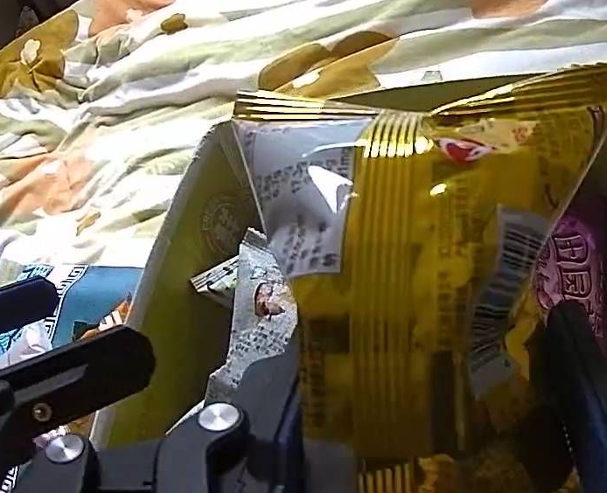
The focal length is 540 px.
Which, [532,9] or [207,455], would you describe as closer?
[207,455]

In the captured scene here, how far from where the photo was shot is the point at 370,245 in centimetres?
9.2

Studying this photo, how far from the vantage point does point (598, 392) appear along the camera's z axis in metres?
0.079

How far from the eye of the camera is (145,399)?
265 mm

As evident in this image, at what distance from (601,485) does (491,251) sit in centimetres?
4.4

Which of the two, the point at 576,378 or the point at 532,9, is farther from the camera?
the point at 532,9

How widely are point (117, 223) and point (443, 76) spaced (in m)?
0.555

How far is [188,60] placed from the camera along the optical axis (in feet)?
3.215

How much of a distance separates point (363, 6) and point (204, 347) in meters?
0.719

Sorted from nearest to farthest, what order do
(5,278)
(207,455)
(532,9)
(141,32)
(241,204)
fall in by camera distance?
(207,455) < (241,204) < (532,9) < (5,278) < (141,32)

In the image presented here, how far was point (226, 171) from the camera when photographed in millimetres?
329

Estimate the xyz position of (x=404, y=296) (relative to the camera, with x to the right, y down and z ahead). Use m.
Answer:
(0.017, 0.009, 0.090)

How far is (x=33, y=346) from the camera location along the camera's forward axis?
1.497 feet

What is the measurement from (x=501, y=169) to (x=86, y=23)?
53.76 inches

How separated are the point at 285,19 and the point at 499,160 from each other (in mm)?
923

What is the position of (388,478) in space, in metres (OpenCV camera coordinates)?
(0.013, 0.043, 0.091)

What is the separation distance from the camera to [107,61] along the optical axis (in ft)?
3.765

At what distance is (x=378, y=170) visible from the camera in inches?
3.74

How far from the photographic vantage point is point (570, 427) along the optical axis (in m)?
0.083

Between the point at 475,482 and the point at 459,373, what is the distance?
2.2cm

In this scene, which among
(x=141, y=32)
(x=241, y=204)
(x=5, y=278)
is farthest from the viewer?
(x=141, y=32)

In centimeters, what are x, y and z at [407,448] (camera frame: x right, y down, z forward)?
(1.7, 3.7, 9.0)

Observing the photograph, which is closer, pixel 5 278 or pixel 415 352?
pixel 415 352
